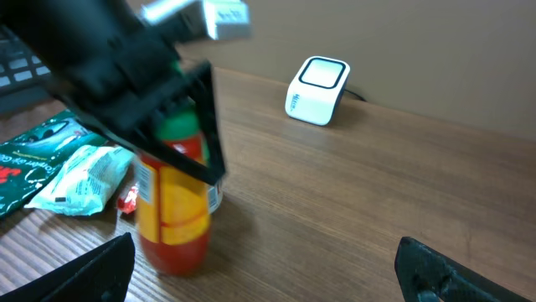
Q: Starting at the camera, which would the arm touch after the shorter straight move, the mint wrapper @ column 34, row 153 or the bottle @ column 172, row 212?
A: The bottle
Q: Adding atmospheric haze in post, where far objects fade toward gray, which of the mint wrapper @ column 34, row 153 or the bottle @ column 172, row 212 would fade more toward gray?
A: The mint wrapper
Q: Sweeping a vertical line from the image's left edge toward its right, would it reach the mint wrapper @ column 34, row 153 before the bottle @ column 172, row 212?
A: Yes
Q: Which side of the image centre has room free of the bottle @ column 172, row 212, left or right?
A: Right
Q: To spot the mint wrapper @ column 34, row 153 near the beginning of an edge-to-edge sweep of the photo, should the sweep begin at the right or left edge?
A: Left
Q: In pixel coordinates where y counts downward from the top row, which of the mint wrapper @ column 34, row 153 or the bottle @ column 172, row 212 has the smaller y value?
A: The mint wrapper
